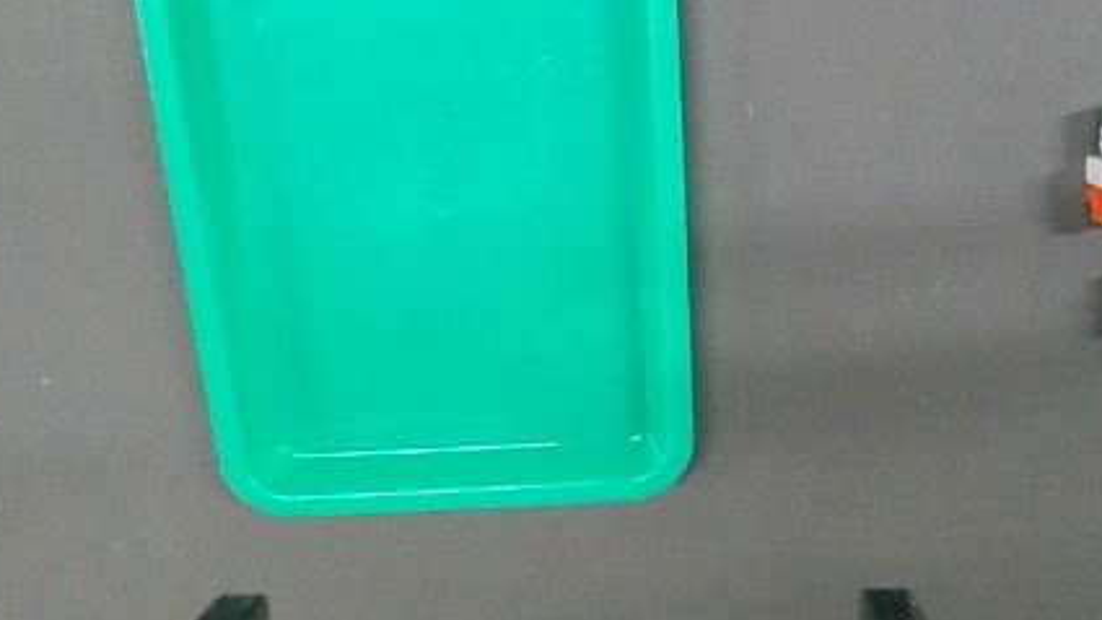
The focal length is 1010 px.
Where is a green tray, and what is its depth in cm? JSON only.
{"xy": [416, 193], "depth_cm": 54.0}
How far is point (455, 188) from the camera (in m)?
0.540
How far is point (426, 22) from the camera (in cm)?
51.6
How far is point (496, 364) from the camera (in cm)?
56.8
